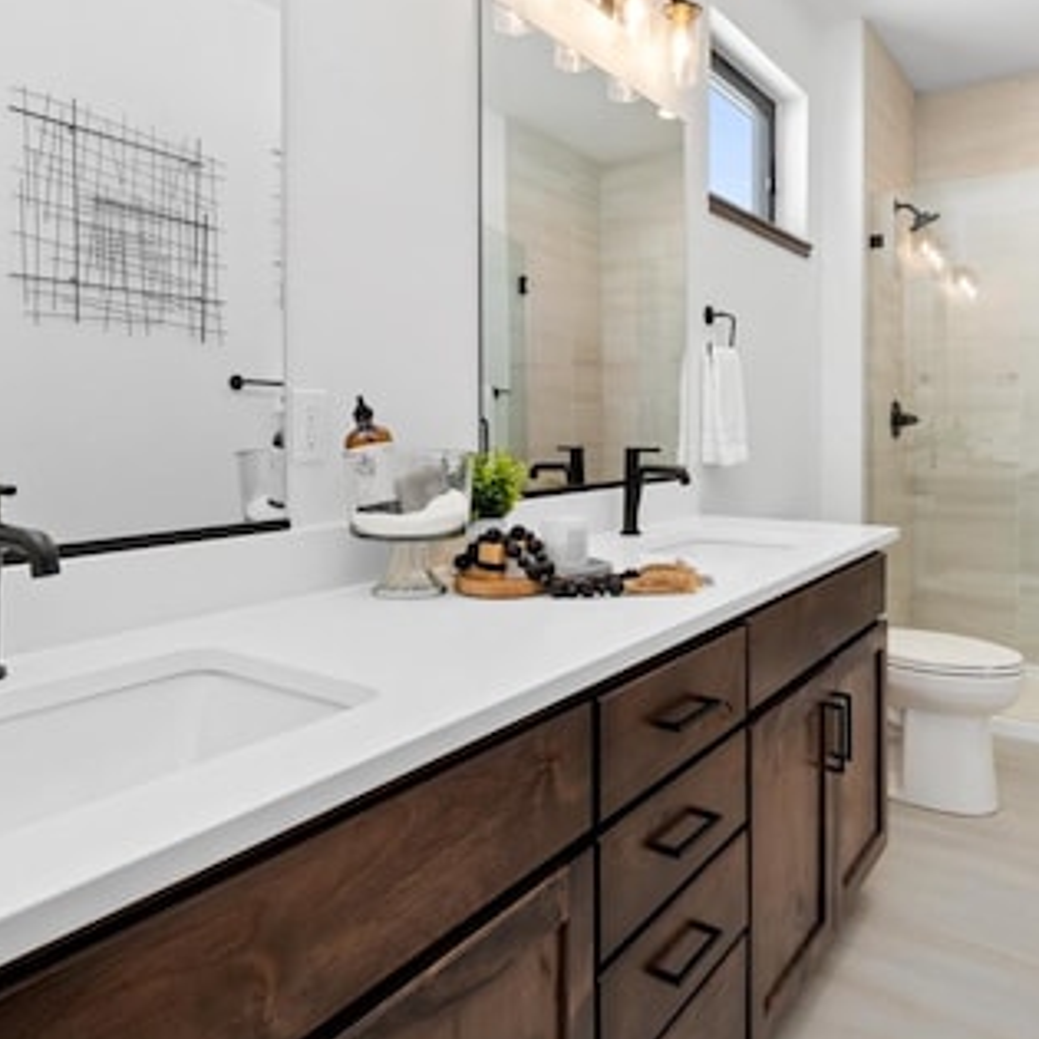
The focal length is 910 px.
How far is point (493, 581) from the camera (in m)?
1.342
